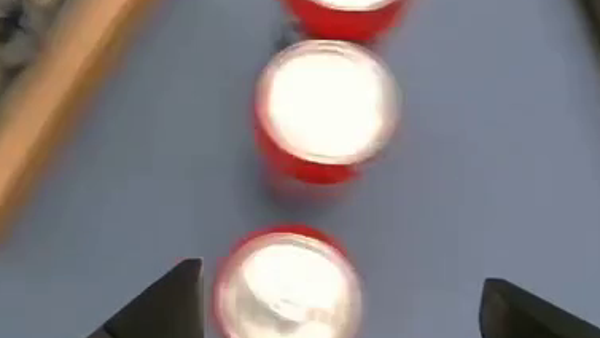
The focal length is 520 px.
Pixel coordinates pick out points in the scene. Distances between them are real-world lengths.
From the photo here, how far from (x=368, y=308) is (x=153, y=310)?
0.26 m

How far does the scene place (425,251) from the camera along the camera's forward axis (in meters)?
0.33

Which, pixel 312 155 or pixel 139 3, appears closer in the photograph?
pixel 312 155

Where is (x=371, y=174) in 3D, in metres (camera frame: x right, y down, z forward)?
(0.047, 0.004, 0.338)

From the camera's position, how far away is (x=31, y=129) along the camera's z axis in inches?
12.26

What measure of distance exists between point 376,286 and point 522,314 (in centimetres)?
23.7

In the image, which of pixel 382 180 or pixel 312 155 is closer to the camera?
pixel 312 155

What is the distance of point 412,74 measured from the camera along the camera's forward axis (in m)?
0.35

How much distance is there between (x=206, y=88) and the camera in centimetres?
34.4

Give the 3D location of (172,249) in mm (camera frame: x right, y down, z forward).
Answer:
(-80, 51, 321)

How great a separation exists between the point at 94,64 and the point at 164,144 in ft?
0.21

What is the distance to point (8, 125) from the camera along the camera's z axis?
31.4 cm

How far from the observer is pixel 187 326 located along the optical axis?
7.6cm

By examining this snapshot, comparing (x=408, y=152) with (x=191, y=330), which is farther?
(x=408, y=152)

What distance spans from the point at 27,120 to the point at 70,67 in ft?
0.13

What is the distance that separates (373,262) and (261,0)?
191 millimetres

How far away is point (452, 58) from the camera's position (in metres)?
0.36

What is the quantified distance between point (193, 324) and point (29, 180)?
0.28 metres

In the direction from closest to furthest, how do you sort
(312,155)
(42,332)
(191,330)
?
(191,330) < (312,155) < (42,332)

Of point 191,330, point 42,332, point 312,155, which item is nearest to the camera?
point 191,330

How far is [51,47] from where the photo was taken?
329mm

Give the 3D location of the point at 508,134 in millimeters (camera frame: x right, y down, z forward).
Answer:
(142, -23, 349)

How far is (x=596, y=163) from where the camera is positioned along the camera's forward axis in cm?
34.7
